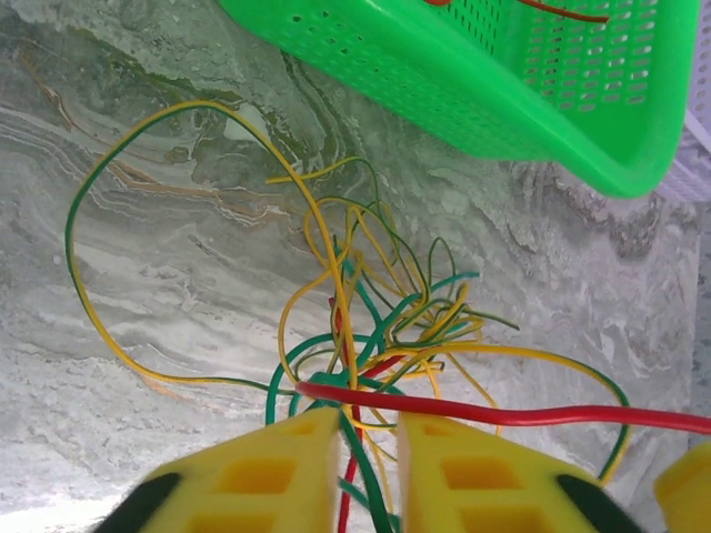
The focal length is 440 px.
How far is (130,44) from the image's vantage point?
0.16 metres

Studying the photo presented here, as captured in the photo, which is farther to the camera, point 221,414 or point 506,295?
point 506,295

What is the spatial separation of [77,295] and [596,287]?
376 mm

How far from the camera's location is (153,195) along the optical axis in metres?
0.17

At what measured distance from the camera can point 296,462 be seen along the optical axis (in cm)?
6.9

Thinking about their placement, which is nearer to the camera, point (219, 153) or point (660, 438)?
point (219, 153)

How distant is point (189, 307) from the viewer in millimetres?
174

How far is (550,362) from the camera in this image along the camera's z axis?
333mm

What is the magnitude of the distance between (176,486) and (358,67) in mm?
161

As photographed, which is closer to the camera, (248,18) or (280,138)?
(248,18)

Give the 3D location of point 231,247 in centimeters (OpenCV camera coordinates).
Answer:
(-5.4, -0.8, 18.4)

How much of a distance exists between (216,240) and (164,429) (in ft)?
0.25

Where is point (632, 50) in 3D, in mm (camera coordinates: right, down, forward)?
(150, -119, 237)

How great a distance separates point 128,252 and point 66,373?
1.83 inches

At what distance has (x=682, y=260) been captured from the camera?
49.7 cm

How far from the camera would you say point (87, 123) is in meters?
0.15

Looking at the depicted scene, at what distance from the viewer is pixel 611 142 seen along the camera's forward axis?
22.5cm

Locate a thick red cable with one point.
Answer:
(500, 414)
